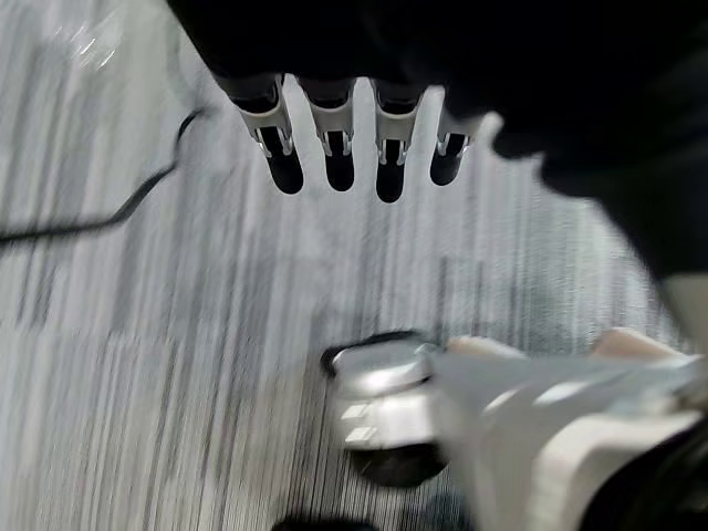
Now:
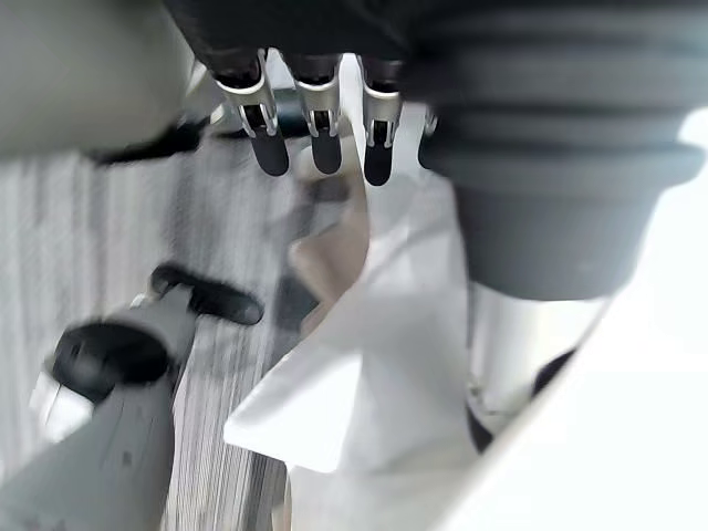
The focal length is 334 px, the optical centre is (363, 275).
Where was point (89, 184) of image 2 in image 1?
[206, 402]
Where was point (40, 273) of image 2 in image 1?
[142, 510]
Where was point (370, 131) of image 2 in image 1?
on the gripper
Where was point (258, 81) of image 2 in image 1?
on the gripper
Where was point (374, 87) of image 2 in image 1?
on the gripper
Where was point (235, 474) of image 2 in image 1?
out of view
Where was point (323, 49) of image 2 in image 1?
on the gripper
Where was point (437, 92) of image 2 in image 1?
on the gripper
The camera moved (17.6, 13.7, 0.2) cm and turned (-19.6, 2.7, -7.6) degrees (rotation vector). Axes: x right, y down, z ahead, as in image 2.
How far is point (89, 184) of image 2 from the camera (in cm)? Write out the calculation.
In image 1: (206, 402)
Lens distortion: small
With the camera's turn undone = (206, 402) rotated by (19.6, -2.7, 7.6) degrees = (188, 262)
Disparity in x = 188 - 89 = 99 px
Pixels from centre = 188 - 363 = -175 px
Depth = (focal length * move right - pixels from centre * move ahead) / disparity = (334 * 17.6 - (-175) * 0.2) / 99 = (5878.4 - (-35)) / 99 = 5913.4 / 99 = 59.7 cm
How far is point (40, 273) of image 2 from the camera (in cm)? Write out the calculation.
In image 1: (142, 510)
Lens distortion: small
With the camera's turn undone = (142, 510) rotated by (19.6, -2.7, 7.6) degrees = (133, 346)
Disparity in x = 133 - 40 = 93 px
Pixels from centre = 133 - 363 = -230 px
Depth = (focal length * move right - pixels from centre * move ahead) / disparity = (334 * 17.6 - (-230) * 0.2) / 93 = (5878.4 - (-46)) / 93 = 5924.4 / 93 = 63.7 cm
